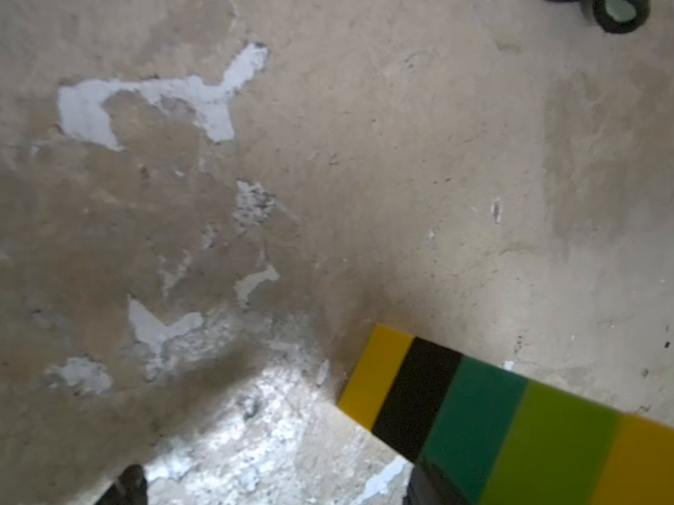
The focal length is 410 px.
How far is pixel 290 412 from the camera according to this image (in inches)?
5.30

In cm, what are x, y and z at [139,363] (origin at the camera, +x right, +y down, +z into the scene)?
(-5.5, 2.9, 10.7)

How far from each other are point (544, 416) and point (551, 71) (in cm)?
15.8

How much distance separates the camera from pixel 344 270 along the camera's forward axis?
143mm

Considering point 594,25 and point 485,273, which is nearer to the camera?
point 485,273

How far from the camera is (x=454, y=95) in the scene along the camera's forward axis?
6.56 inches

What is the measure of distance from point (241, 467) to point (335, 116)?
0.111 meters

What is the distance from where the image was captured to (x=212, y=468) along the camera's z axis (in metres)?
0.121

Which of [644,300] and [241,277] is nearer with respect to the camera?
[241,277]

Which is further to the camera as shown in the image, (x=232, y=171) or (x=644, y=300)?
(x=644, y=300)

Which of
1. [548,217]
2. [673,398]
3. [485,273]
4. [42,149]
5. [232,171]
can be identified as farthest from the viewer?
[673,398]

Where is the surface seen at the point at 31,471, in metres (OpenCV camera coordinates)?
(-0.078, 0.052, 0.094)

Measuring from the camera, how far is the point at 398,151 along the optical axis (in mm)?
153

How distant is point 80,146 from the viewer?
9.6cm

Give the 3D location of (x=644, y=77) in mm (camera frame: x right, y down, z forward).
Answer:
(163, -88, 243)

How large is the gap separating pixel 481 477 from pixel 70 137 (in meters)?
0.125

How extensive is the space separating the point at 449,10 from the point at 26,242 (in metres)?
0.161

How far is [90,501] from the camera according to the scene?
102mm

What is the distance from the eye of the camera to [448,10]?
0.162 m

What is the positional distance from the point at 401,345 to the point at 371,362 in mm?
13

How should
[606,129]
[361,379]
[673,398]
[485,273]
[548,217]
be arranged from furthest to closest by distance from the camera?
[673,398]
[606,129]
[548,217]
[485,273]
[361,379]

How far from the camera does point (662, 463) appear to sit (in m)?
0.080

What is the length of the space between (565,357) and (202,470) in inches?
7.26
